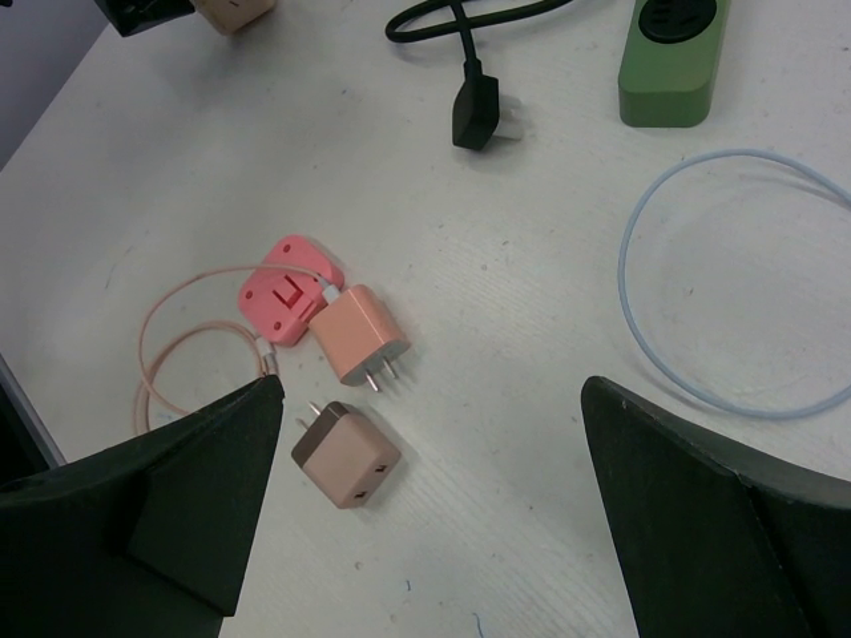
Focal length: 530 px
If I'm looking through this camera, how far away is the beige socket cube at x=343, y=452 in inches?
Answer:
10.8 inches
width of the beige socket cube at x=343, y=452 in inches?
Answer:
1.9 inches
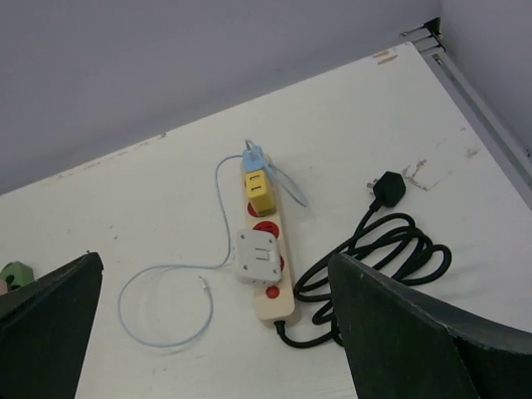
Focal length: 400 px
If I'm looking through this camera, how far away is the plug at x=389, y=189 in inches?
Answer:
18.4 inches
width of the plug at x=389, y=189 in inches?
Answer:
1.6 inches
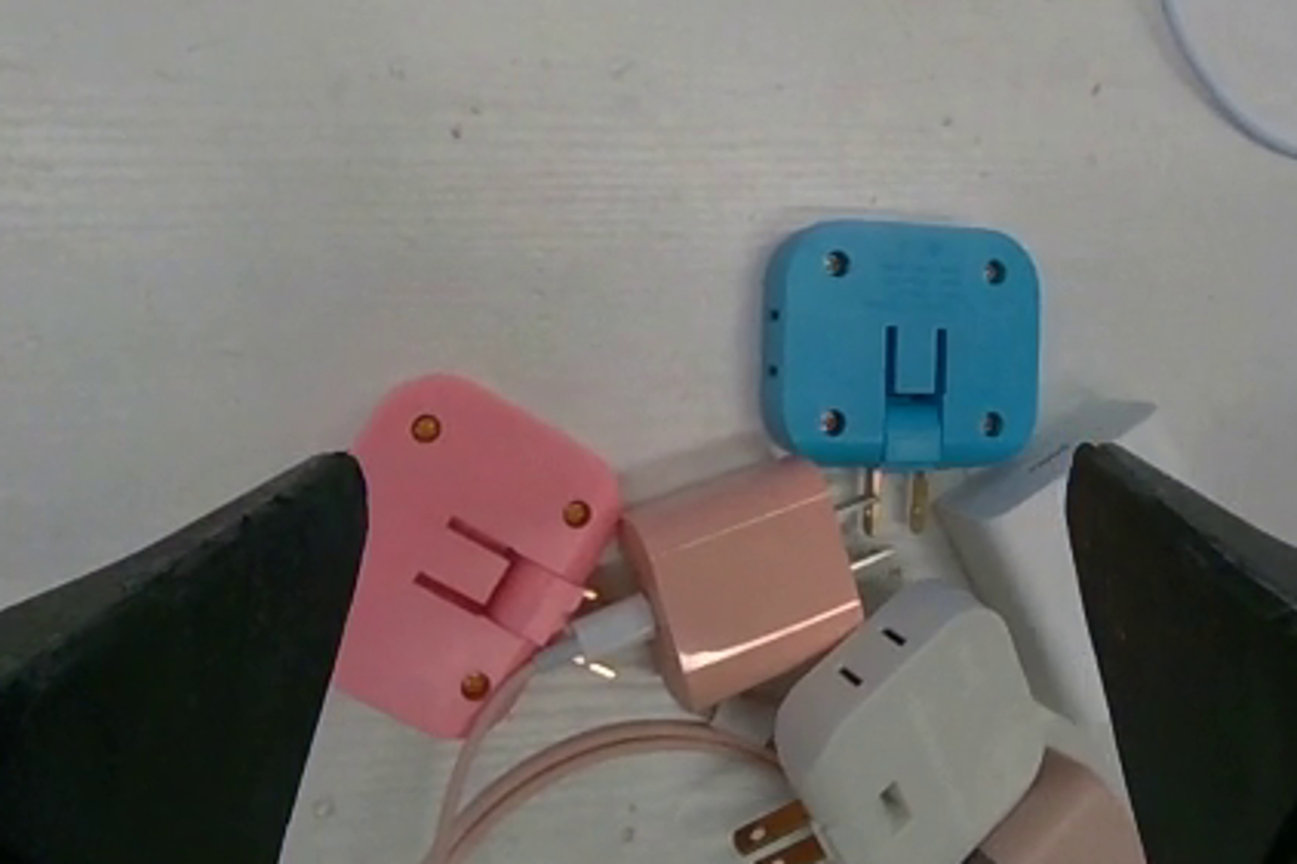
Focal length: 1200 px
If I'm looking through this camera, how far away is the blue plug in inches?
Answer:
10.8 inches
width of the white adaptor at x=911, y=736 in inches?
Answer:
2.3 inches
